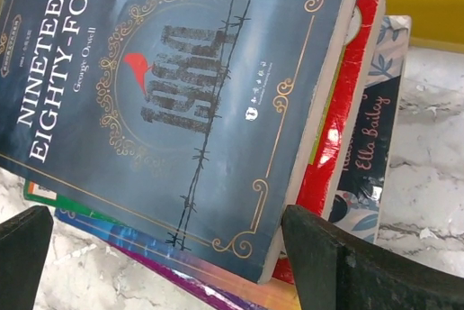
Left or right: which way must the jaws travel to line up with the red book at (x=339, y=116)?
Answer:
I'd say right.
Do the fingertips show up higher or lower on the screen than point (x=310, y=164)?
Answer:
In the photo, the fingertips appear lower than point (x=310, y=164).
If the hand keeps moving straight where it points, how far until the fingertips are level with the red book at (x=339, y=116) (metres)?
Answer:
The red book at (x=339, y=116) is 0.034 m ahead.
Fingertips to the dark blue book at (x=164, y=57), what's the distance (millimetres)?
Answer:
Around 67 mm to the dark blue book at (x=164, y=57).
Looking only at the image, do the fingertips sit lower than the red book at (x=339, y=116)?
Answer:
Yes.
